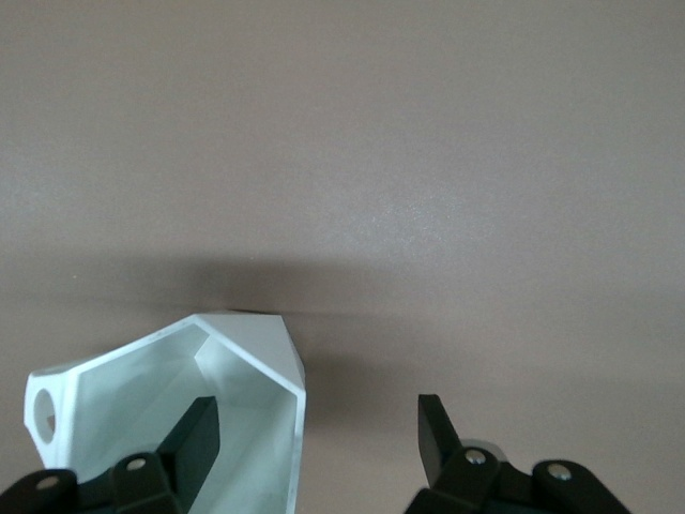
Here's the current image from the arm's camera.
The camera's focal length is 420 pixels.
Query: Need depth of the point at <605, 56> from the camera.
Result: 0.231 meters.
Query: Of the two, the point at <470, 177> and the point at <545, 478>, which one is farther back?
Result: The point at <470, 177>.
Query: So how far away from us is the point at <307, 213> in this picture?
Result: 0.232 meters.
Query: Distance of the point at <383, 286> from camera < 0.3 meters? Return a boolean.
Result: True
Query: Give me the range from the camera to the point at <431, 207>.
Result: 0.233 meters.
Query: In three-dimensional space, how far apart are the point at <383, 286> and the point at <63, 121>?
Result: 0.201 meters.
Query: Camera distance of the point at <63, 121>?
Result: 0.229 meters.
